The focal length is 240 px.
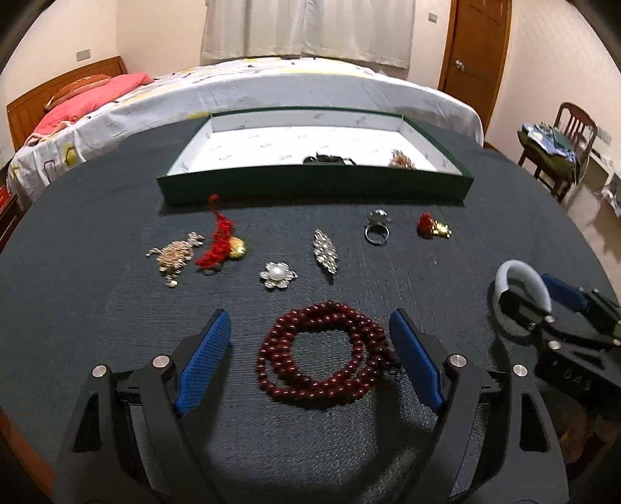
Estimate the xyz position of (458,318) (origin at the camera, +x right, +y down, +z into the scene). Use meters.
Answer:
(0.103, 0.048, 0.140)

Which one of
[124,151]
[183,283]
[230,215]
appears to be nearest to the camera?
[183,283]

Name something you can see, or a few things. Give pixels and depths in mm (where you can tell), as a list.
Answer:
- gold ball (237, 248): 168 mm
- bangle (520, 271)
- rhinestone brooch (325, 250): 168 mm
- ring (377, 229)
- green box (311, 190): 212 mm
- bed (291, 89): 494 mm

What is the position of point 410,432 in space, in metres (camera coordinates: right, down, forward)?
(0.053, 0.097, 0.092)

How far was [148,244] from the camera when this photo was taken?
0.172 meters

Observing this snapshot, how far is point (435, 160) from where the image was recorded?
283 mm

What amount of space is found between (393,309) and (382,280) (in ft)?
0.077

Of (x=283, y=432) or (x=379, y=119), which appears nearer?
(x=283, y=432)

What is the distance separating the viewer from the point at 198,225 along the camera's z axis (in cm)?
18.9

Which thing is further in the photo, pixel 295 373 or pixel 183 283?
pixel 183 283

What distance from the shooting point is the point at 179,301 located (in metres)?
0.140

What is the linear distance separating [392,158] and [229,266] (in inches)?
9.37

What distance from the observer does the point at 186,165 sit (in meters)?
0.243

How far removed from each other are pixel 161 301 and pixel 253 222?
97 millimetres

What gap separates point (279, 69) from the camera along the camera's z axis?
606 mm

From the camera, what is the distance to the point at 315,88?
49.6 cm

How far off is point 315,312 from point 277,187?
121 millimetres

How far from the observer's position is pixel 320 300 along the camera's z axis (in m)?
0.149
